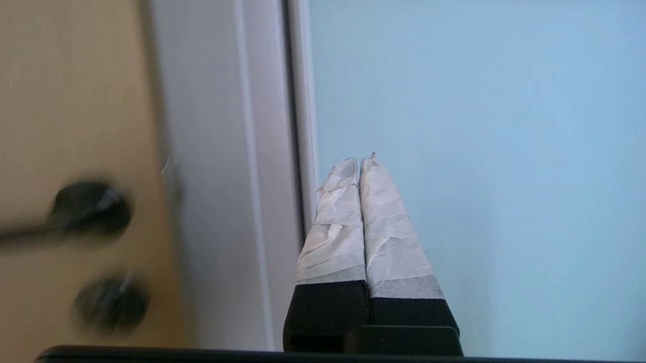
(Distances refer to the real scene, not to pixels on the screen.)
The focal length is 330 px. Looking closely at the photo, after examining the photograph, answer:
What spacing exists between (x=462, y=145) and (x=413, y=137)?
0.264ft

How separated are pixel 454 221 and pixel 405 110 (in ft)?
0.65

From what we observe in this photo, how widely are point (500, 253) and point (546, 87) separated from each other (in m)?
0.26

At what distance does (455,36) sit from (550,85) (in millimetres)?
152

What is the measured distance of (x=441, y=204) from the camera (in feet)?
1.72

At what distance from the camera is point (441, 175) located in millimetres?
514

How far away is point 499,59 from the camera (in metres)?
0.46

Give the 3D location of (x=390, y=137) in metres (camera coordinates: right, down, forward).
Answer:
(0.098, -0.072, 0.483)

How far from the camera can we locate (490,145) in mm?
501

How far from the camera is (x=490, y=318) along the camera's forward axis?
572 millimetres

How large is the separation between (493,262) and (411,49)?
0.36 m

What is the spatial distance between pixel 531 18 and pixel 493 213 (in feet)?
0.90

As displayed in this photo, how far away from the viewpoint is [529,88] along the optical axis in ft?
1.53

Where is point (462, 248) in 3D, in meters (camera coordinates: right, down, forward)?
(0.227, 0.102, 0.538)

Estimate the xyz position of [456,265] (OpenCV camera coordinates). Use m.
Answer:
(0.223, 0.133, 0.550)

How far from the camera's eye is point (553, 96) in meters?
0.46

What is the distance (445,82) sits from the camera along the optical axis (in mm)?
473

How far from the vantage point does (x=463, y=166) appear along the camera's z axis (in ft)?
1.68
